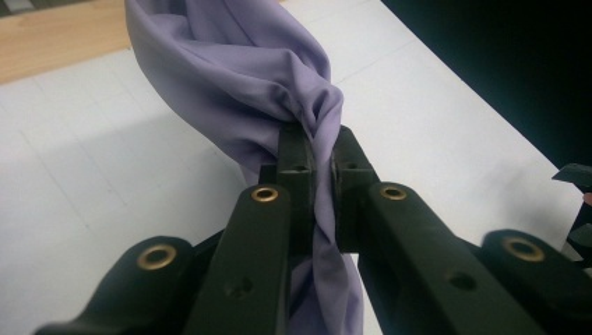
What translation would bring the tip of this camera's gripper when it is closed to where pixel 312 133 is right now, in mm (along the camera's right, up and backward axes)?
(1, 7, 1)

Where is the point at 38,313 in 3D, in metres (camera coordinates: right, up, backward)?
(-0.170, -0.096, -0.198)

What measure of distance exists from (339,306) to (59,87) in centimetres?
31.5

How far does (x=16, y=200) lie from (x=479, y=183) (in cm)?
47.5

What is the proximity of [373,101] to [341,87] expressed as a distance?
4.7 cm

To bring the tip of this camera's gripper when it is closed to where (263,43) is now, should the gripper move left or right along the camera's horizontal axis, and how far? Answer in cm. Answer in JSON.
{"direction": "left", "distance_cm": 1.9}

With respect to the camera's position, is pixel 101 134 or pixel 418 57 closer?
pixel 101 134

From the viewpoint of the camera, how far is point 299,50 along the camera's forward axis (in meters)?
0.125

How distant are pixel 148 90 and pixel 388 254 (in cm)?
30.4

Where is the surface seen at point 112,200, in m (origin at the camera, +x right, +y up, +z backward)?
(-0.149, -0.026, -0.244)

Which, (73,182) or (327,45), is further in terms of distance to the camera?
(327,45)

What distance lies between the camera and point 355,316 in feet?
0.324

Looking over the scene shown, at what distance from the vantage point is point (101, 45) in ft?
1.059

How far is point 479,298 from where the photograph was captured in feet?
0.162

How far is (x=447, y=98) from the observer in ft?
1.478

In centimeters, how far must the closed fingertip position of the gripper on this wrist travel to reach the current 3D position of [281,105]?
2.2

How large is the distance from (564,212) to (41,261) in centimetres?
58.6

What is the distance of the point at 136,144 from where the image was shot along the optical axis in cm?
27.2

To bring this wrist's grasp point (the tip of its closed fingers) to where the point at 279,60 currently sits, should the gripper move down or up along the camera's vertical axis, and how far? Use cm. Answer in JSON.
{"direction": "up", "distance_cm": 3.7}

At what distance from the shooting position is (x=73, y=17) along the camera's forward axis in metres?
0.331

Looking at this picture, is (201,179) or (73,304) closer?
(73,304)

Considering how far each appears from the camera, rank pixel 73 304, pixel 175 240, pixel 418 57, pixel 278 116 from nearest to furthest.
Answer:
pixel 175 240 < pixel 278 116 < pixel 73 304 < pixel 418 57

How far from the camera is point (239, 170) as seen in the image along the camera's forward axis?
0.960ft

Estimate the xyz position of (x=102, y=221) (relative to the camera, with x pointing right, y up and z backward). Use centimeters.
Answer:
(-15.2, -4.2, -23.5)

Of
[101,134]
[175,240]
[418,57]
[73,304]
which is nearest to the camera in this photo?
[175,240]

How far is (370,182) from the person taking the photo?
0.089 metres

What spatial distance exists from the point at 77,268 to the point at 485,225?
0.409m
